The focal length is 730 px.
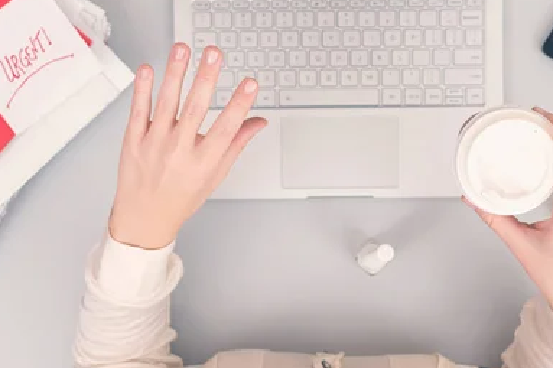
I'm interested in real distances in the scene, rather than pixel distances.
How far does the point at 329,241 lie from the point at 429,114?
0.65 ft

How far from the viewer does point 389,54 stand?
0.88m

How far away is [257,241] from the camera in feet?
3.01

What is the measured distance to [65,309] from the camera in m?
0.93

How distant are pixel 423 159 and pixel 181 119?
1.02 feet

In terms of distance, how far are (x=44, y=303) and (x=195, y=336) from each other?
19cm

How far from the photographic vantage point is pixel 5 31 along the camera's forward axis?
86 centimetres

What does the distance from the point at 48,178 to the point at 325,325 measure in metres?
0.39

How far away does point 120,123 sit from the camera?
3.03ft

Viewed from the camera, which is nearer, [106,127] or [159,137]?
[159,137]

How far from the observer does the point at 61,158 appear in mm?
924

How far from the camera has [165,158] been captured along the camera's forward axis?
2.44ft

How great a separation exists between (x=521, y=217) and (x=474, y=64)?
0.20 meters

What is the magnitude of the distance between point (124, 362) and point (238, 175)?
250 millimetres

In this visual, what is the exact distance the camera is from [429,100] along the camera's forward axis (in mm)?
871

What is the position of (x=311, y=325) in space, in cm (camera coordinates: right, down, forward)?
(4, 18, 92)

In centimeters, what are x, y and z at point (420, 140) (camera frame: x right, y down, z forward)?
(17, -5, 87)

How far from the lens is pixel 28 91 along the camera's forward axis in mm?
874

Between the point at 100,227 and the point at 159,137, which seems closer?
the point at 159,137

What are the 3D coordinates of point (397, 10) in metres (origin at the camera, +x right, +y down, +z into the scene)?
(0.15, -0.21, 0.87)
